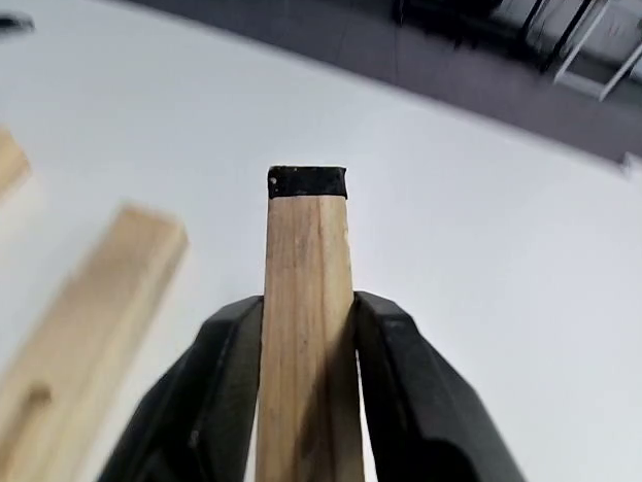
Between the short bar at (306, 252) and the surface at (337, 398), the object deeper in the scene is the short bar at (306, 252).
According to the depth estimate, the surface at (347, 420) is 3.1in from the camera.
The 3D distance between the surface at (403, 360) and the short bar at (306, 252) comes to 1.9in.
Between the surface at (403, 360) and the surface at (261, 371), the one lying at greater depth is the surface at (261, 371).
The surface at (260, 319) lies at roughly 3.5in from the camera.
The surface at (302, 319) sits 3.5in from the camera.
